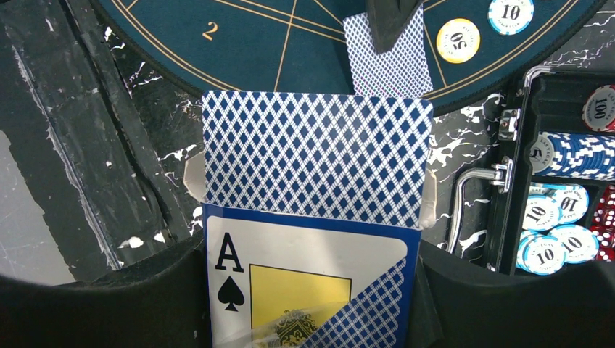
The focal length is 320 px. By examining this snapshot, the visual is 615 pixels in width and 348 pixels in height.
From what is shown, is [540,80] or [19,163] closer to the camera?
[540,80]

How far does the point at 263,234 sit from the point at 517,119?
11.03 inches

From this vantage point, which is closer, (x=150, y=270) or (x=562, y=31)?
(x=150, y=270)

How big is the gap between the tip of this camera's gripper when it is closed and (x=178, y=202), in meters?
0.235

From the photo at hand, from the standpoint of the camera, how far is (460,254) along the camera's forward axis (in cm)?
33.0

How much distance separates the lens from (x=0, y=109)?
33.1cm

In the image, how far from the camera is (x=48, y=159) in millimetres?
337

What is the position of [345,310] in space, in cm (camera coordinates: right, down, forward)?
(1.0, 3.7, 8.8)

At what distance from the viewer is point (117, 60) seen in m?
0.320

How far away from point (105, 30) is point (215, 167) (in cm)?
32.4

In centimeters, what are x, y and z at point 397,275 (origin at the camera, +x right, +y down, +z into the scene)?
(2.4, 2.6, 8.4)

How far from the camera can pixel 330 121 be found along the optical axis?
81 millimetres

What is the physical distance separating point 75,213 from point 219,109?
350 mm

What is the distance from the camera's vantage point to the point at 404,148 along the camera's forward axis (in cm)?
7.8

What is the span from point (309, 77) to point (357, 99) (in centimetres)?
24.1

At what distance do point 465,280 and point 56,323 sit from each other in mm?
74

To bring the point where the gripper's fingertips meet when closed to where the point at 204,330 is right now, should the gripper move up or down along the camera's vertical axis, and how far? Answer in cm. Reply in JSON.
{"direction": "down", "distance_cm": 2.8}

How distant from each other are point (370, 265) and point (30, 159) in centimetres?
40.9

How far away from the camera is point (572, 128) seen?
0.293 metres

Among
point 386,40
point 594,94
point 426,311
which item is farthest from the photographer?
point 594,94

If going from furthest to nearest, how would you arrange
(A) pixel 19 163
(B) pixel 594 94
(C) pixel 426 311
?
1. (A) pixel 19 163
2. (B) pixel 594 94
3. (C) pixel 426 311

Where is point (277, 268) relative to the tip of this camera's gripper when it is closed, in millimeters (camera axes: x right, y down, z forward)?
(-7, 7, -60)

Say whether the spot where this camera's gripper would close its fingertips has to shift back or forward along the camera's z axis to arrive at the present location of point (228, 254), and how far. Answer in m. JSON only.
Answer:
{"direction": "back", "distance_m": 0.056}

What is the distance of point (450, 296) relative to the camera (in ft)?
0.220

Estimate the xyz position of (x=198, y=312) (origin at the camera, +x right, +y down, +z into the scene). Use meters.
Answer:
(-0.032, 0.040, 0.092)

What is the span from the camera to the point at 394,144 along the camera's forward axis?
7.8 cm

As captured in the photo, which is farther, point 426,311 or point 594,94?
point 594,94
